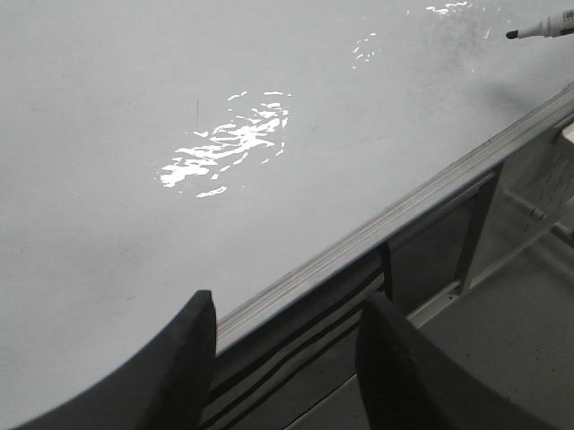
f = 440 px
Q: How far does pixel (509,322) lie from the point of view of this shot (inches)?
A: 43.4
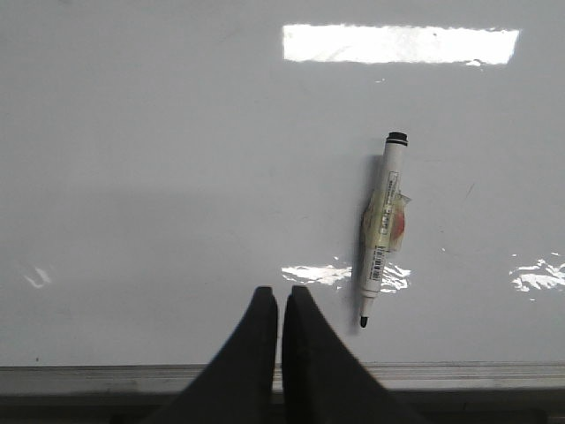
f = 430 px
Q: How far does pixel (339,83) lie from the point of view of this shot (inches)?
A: 13.2
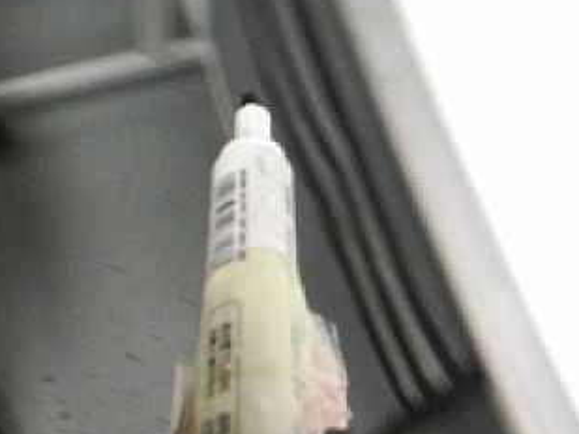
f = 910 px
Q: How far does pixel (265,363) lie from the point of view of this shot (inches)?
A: 4.7
